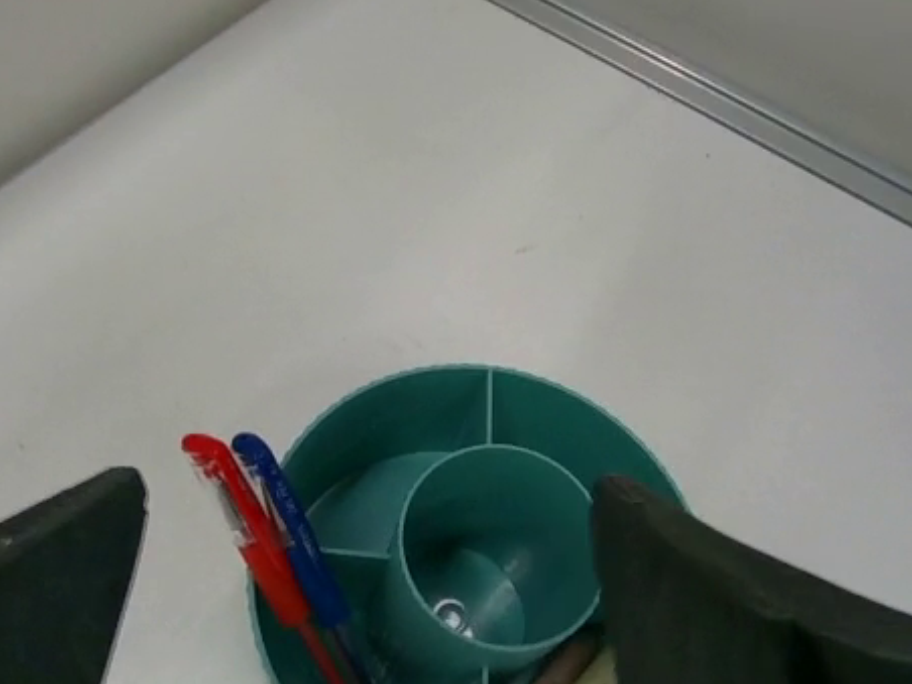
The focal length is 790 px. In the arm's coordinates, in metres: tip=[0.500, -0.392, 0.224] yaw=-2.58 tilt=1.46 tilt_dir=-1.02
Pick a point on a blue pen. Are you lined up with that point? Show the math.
Blue pen: pixel (325, 596)
Spot straight below the gripper: (331, 645)
Error right in the image ≈ -0.003 m
Error up in the image ≈ 0.010 m
Image right, in the arm's axes = (cos(yaw), sin(yaw)) = (cos(-2.58), sin(-2.58)) = (-0.846, -0.533)
Image up, in the arm's axes = (-sin(yaw), cos(yaw)) = (0.533, -0.846)
Move = error right × image right + error up × image up = -0.003 × (-0.846, -0.533) + 0.010 × (0.533, -0.846) = (0.008, -0.007) m
Target = tip + move = (0.500, -0.392) + (0.008, -0.007) = (0.508, -0.399) m
Distance to move = √(0.008² + (-0.007)²) = 0.011 m
Lined up (within 0.02 m)? 0.011 < 0.02, so yes
